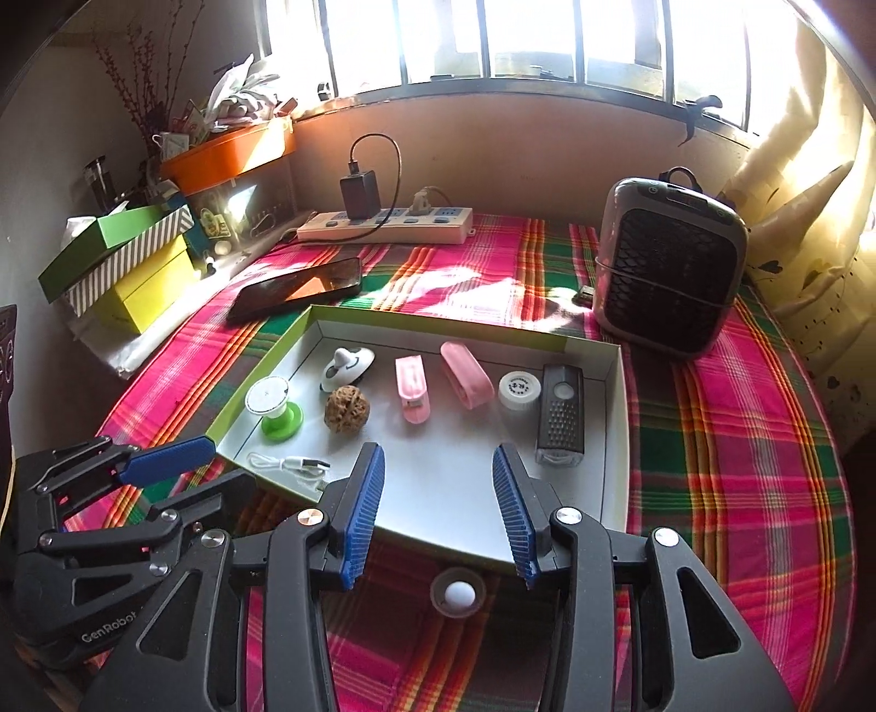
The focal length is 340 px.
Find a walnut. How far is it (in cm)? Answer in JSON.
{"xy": [348, 411], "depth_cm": 20.1}
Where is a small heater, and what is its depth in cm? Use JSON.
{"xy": [670, 260], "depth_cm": 18.6}
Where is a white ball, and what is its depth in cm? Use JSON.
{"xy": [460, 594], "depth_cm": 11.6}
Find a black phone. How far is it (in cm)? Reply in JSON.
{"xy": [333, 280], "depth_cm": 34.4}
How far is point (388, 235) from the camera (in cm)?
41.9
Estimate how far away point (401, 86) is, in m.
0.408
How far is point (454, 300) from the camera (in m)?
0.311
